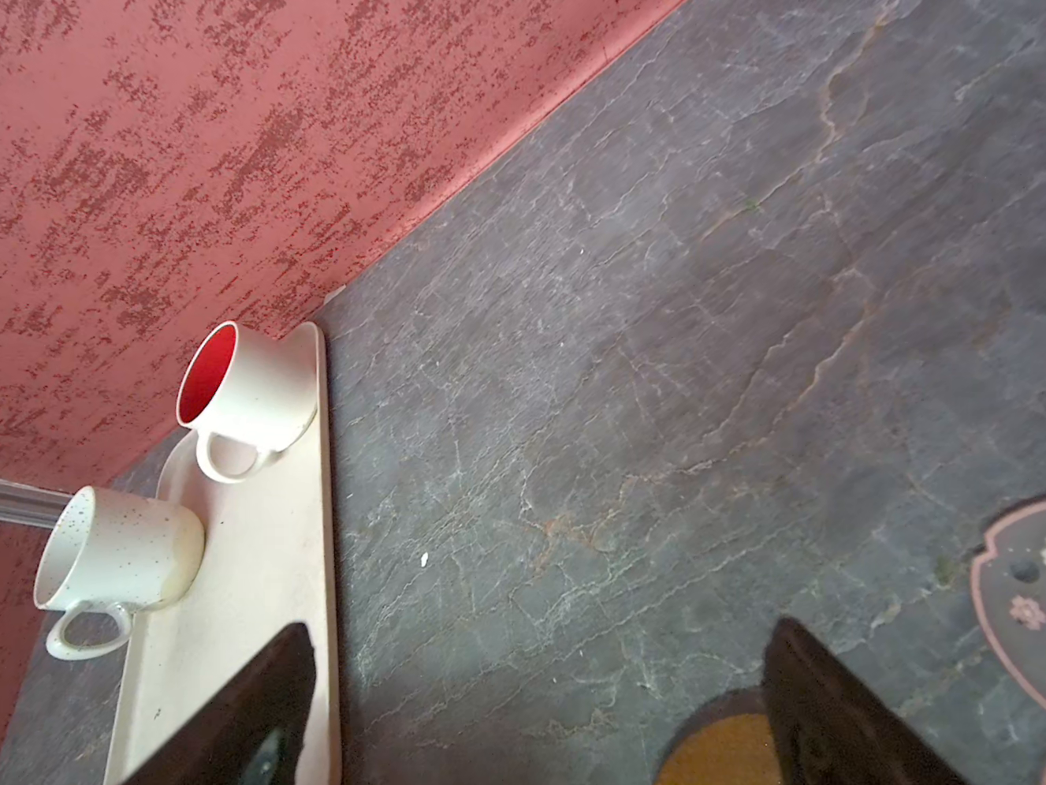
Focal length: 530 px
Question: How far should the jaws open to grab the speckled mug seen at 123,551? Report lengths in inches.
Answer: About 4.7in, judging by the image.

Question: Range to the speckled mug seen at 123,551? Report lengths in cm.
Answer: Maybe 42.7cm.

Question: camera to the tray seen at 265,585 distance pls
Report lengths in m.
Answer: Maybe 0.410m.

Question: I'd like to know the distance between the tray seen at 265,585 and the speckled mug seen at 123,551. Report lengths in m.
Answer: Estimated: 0.125m.

